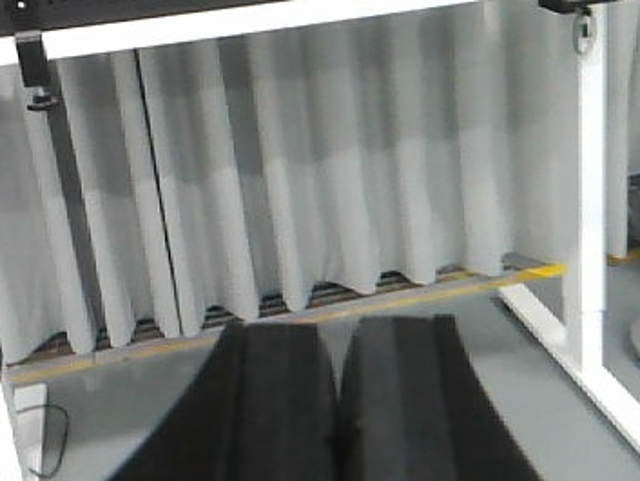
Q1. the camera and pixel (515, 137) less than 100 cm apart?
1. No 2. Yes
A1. 1. No

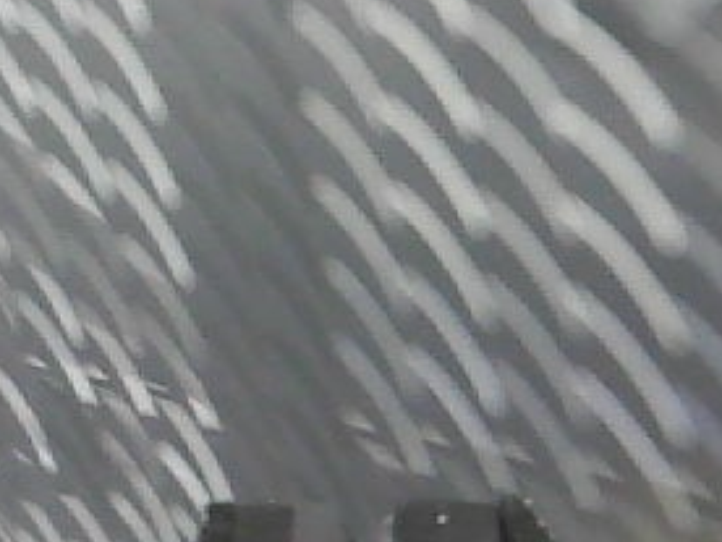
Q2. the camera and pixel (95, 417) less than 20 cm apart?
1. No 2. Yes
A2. 1. No

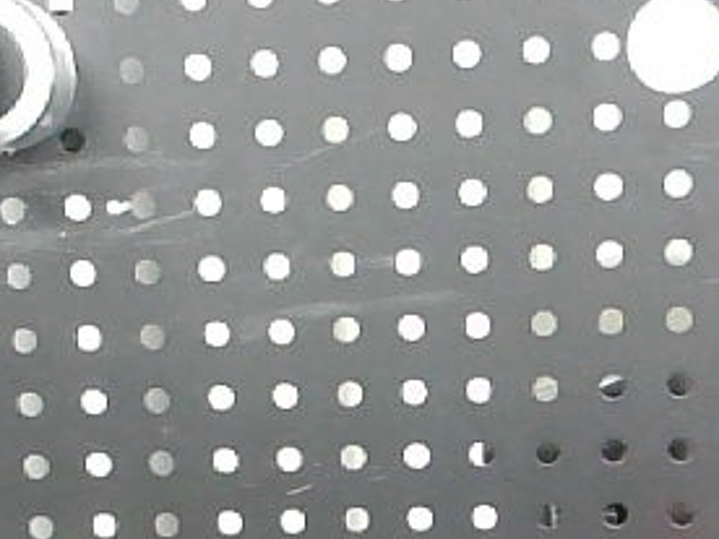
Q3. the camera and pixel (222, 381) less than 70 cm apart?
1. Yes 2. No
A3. 1. Yes

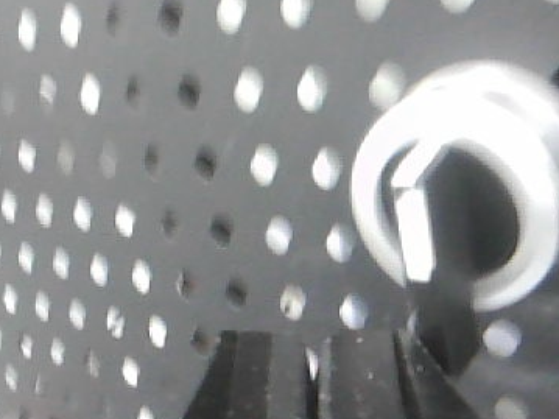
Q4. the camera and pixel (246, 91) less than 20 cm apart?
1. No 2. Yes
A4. 2. Yes

